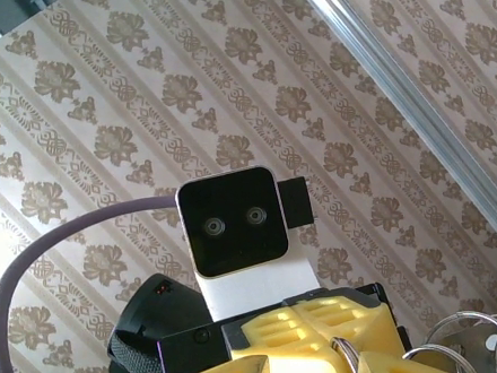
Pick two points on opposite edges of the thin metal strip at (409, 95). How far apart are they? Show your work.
Real span ≈ 5.4 cm
Edge pixels: (395, 107), (418, 88)
Apparent span = sqrt((418 - 395)^2 + (107 - 88)^2) = 30 px
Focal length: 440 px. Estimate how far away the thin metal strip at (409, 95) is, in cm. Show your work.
Distance = focal length * real span / apparent span = 440 * 5.4 / 30 = 79.2 cm
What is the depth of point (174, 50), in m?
0.76
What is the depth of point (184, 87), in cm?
76.4
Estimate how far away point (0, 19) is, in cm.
260.6
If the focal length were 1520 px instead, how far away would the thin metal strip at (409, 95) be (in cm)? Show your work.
Distance = focal length * real span / apparent span = 1520 * 5.4 / 30 = 273.6 cm
